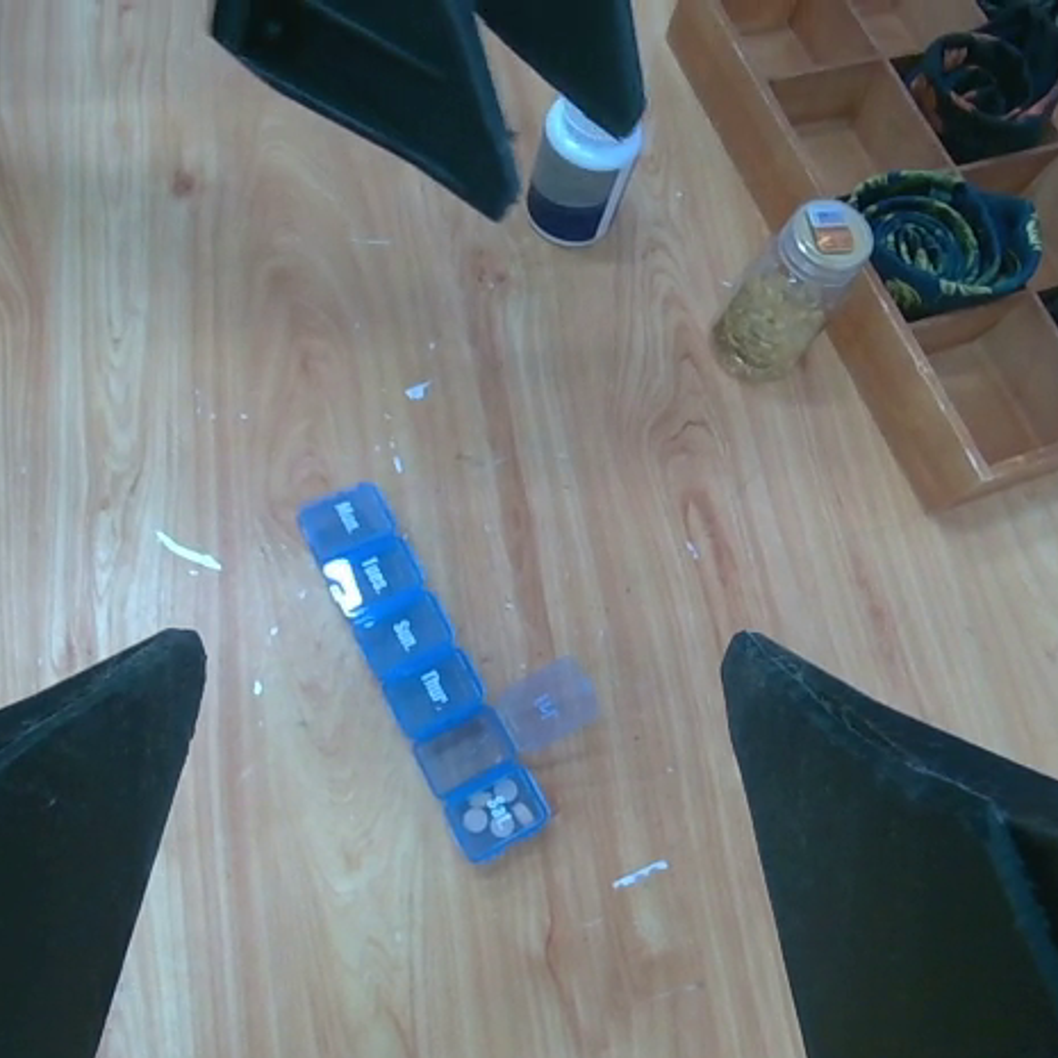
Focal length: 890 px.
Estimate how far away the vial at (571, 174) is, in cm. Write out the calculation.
Real span ≈ 4.8 cm
Edges: (535, 162), (623, 193)
Span in the image = √((623 − 535)² + (193 − 162)²) = 93 px
Depth = focal length × real span / span in the image = 890 × 4.8 / 93 = 45.9 cm
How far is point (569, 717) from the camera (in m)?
0.371
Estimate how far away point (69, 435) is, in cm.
41.5
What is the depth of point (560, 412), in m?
0.457
